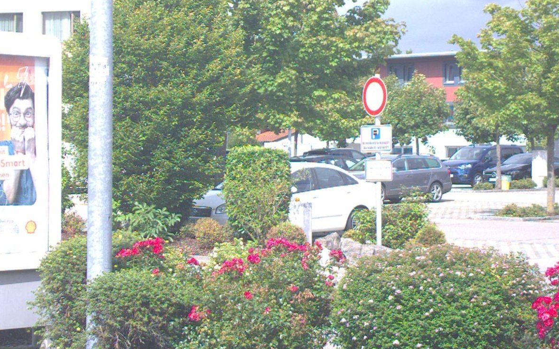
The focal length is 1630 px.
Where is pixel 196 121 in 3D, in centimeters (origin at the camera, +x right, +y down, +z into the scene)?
(-136, -86, 2654)

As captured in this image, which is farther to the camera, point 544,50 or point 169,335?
point 544,50

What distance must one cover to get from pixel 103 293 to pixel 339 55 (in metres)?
19.5

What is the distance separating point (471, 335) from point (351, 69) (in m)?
22.8

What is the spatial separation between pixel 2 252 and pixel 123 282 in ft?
6.79

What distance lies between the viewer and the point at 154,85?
2647cm

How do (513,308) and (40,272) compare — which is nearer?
(513,308)

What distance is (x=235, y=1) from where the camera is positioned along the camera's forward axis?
30.2 metres

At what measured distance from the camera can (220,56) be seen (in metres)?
26.8

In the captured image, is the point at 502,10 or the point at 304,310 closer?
the point at 304,310

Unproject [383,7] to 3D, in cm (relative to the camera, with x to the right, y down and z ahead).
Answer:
(206, -330, 3244)

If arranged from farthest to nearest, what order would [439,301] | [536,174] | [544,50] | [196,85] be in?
[536,174] → [544,50] → [196,85] → [439,301]

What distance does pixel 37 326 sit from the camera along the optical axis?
45.0ft

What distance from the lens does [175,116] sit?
26264 millimetres

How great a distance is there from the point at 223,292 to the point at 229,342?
0.41m

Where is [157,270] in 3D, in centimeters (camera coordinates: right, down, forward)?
(-90, 70, 1198)

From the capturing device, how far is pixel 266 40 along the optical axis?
30.0 m

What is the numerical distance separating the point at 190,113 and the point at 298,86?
3.63 m

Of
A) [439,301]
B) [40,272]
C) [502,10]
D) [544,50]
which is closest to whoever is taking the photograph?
[439,301]

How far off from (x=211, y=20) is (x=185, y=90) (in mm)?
1374

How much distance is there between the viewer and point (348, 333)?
1077 centimetres

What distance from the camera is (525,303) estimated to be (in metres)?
10.4

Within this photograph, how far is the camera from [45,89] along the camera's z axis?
45.2ft
